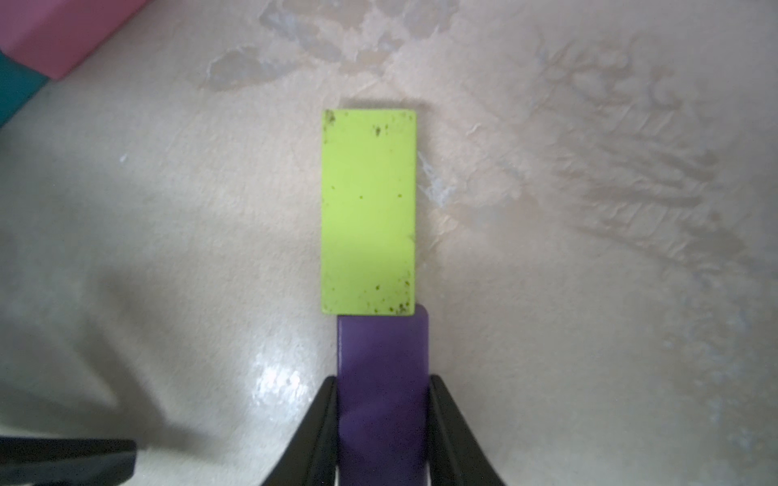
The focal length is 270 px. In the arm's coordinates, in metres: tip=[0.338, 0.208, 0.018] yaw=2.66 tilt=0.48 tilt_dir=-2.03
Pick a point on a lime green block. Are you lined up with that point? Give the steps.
Lime green block: at (367, 211)
Going straight down, the gripper lands at: (386, 396)
Error right in the image ≈ -0.007 m
Error up in the image ≈ 0.059 m
Image right, in the arm's axes = (cos(yaw), sin(yaw)) = (cos(2.66), sin(2.66)) = (-0.886, 0.463)
Image up, in the arm's axes = (-sin(yaw), cos(yaw)) = (-0.463, -0.886)
Move = error right × image right + error up × image up = -0.007 × (-0.886, 0.463) + 0.059 × (-0.463, -0.886) = (-0.021, -0.056) m
Target = tip + move = (0.338, 0.208) + (-0.021, -0.056) = (0.317, 0.152) m
Length of the move = √((-0.021)² + (-0.056)²) = 0.060 m
Lined up (within 0.02 m)? 0.060 ≥ 0.02, so no
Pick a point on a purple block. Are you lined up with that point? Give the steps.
Purple block: at (383, 350)
Going straight down, the gripper lands at: (386, 396)
Error right in the image ≈ -0.001 m
Error up in the image ≈ 0.017 m
Image right, in the arm's axes = (cos(yaw), sin(yaw)) = (cos(2.66), sin(2.66)) = (-0.886, 0.463)
Image up, in the arm's axes = (-sin(yaw), cos(yaw)) = (-0.463, -0.886)
Move = error right × image right + error up × image up = -0.001 × (-0.886, 0.463) + 0.017 × (-0.463, -0.886) = (-0.007, -0.016) m
Target = tip + move = (0.338, 0.208) + (-0.007, -0.016) = (0.331, 0.192) m
Length of the move = √((-0.007)² + (-0.016)²) = 0.017 m
Lined up (within 0.02 m)? 0.017 < 0.02, so yes
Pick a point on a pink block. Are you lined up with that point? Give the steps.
Pink block: at (64, 34)
Going straight down, the gripper lands at: (386, 396)
Error right in the image ≈ -0.111 m
Error up in the image ≈ 0.115 m
Image right, in the arm's axes = (cos(yaw), sin(yaw)) = (cos(2.66), sin(2.66)) = (-0.886, 0.463)
Image up, in the arm's axes = (-sin(yaw), cos(yaw)) = (-0.463, -0.886)
Move = error right × image right + error up × image up = -0.111 × (-0.886, 0.463) + 0.115 × (-0.463, -0.886) = (0.045, -0.153) m
Target = tip + move = (0.338, 0.208) + (0.045, -0.153) = (0.383, 0.055) m
Length of the move = √(0.045² + (-0.153)²) = 0.159 m
Lined up (within 0.02 m)? 0.159 ≥ 0.02, so no
